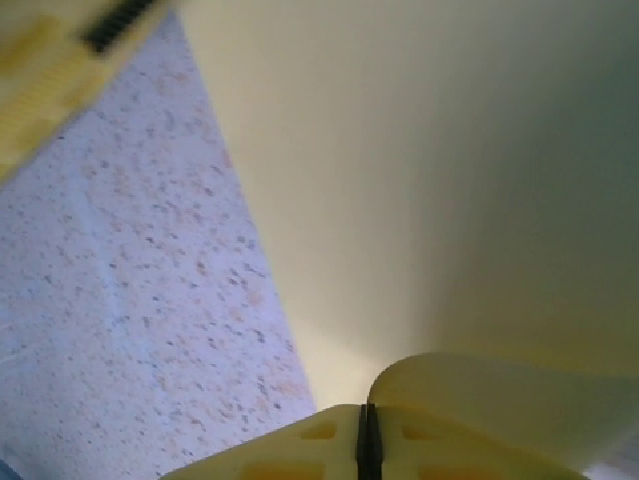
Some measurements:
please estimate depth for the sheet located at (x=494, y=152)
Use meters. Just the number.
0.079

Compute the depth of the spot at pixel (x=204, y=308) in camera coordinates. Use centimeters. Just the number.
15.2

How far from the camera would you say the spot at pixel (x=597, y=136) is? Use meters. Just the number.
0.068

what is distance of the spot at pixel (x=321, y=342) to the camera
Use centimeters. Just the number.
12.2

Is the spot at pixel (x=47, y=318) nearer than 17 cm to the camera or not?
no

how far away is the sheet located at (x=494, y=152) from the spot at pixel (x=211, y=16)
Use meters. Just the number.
0.067

